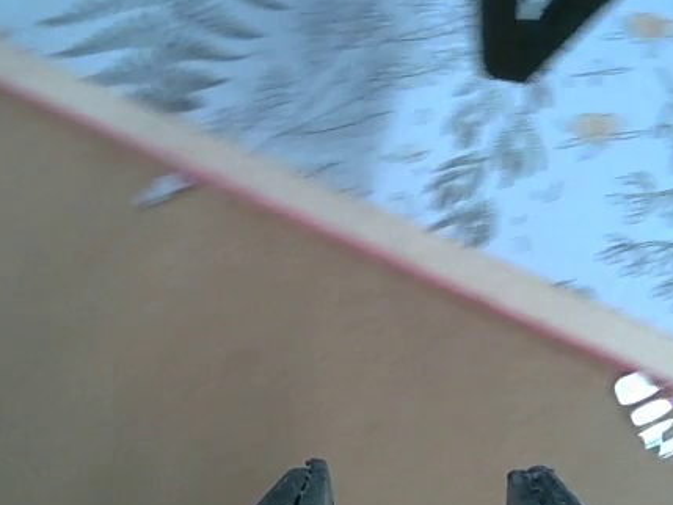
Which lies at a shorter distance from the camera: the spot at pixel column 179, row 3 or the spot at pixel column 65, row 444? The closer one is the spot at pixel column 65, row 444.
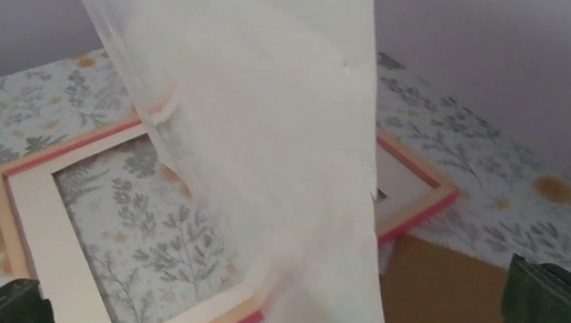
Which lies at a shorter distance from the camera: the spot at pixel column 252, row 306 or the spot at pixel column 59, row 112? The closer one is the spot at pixel column 252, row 306.
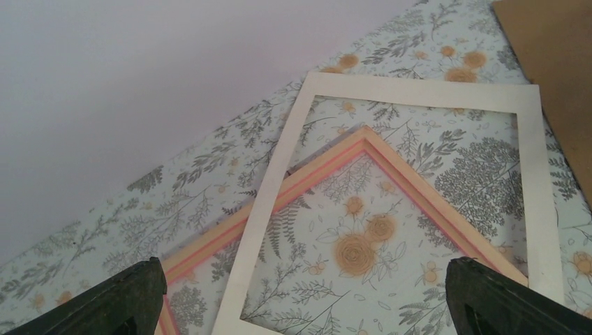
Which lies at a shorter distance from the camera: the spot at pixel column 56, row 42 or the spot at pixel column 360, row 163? The closer one is the spot at pixel column 56, row 42.
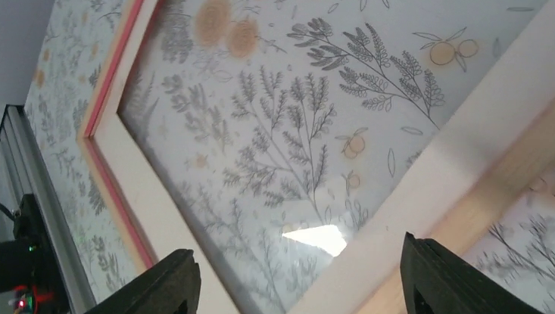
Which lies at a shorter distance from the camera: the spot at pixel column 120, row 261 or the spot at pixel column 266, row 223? The closer one is the spot at pixel column 266, row 223.
